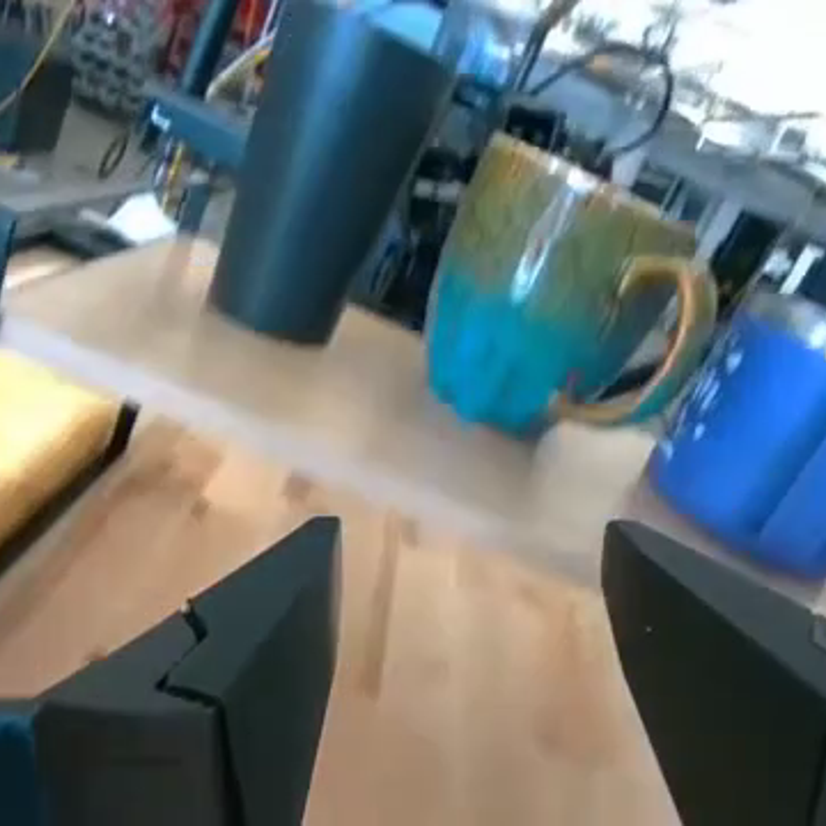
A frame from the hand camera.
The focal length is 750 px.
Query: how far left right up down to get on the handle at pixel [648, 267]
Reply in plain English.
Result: The move is 80 millimetres to the right and 14 millimetres up.
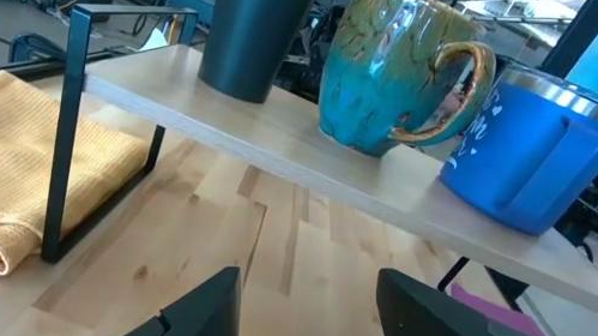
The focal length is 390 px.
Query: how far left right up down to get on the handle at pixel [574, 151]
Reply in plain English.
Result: The move is 205 millimetres to the right and 4 millimetres up.
